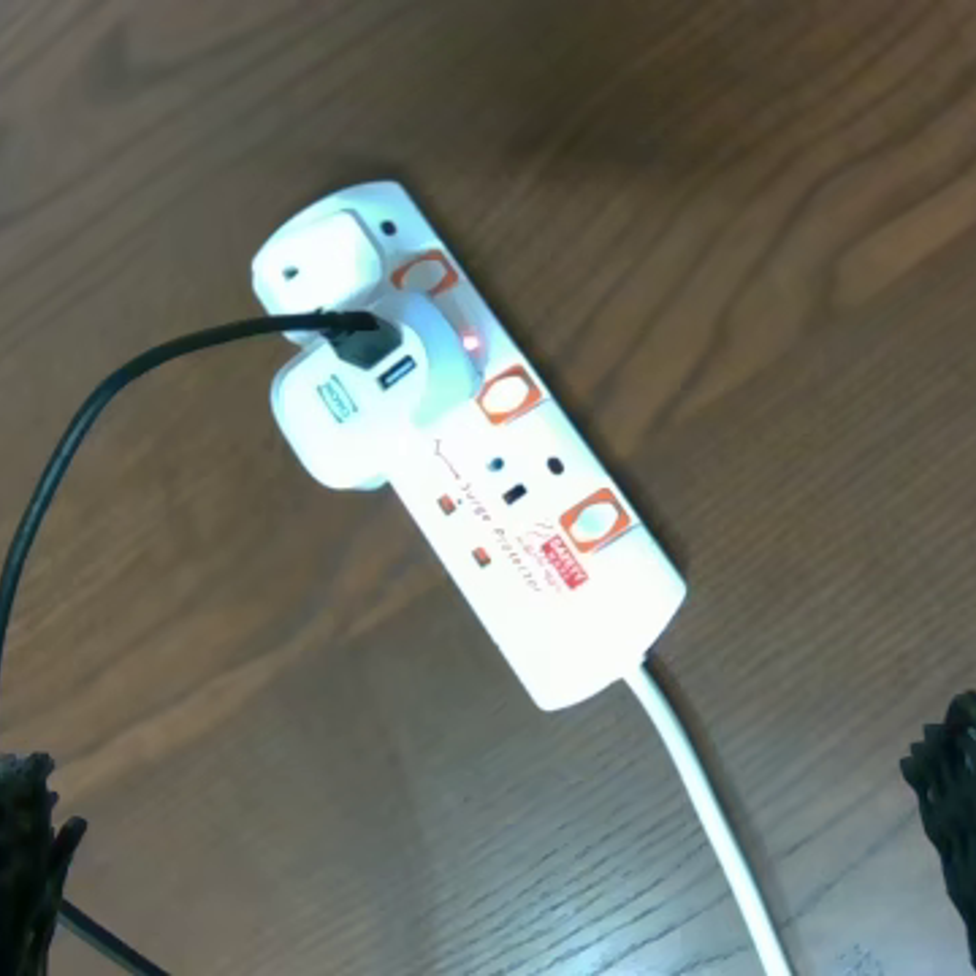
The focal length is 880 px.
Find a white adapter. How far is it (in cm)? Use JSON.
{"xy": [443, 421], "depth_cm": 31.2}
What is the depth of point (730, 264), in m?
0.320
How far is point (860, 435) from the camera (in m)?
0.305
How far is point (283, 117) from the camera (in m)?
0.365
